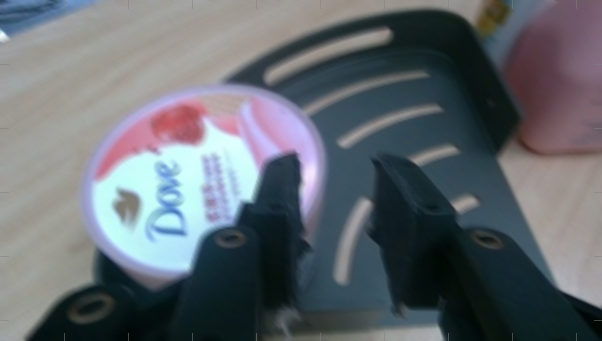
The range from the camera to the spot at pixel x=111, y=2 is 36 cm.
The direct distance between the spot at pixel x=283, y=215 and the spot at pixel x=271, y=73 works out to 21 cm.
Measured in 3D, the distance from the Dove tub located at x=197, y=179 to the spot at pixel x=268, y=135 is 3 cm.
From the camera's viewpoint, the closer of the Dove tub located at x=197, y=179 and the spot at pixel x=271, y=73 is the Dove tub located at x=197, y=179.
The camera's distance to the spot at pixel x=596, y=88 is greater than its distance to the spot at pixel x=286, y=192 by 11 cm.
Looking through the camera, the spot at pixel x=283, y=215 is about 8 cm away.
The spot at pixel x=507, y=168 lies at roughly 23 cm from the camera.
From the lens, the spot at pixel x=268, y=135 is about 15 cm away.
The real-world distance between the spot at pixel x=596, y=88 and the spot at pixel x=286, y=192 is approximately 21 cm.
